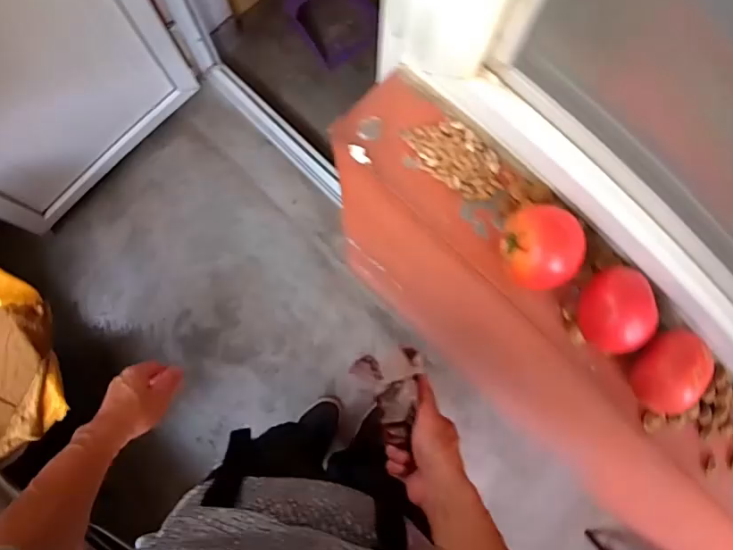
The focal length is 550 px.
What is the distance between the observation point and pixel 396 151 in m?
0.493

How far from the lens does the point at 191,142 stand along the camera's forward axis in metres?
1.552

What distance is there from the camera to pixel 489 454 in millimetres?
1502

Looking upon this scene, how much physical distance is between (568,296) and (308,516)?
0.332m

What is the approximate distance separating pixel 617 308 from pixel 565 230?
0.079 meters

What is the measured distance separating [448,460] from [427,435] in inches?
1.50

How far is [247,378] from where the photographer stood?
147.8 centimetres

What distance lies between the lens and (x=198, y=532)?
437mm

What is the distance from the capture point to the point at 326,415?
1433mm

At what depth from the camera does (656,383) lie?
1.378 feet

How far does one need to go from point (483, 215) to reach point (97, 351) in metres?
1.353

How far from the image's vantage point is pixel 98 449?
19.28 inches

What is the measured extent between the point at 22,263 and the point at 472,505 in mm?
1564

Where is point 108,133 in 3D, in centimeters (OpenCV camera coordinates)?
(-71.0, -37.1, 135.4)

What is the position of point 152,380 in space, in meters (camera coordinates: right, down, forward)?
(-0.257, 0.137, 0.630)

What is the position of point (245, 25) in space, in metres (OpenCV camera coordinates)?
(-0.378, -0.779, 1.571)

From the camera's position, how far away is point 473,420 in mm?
1492
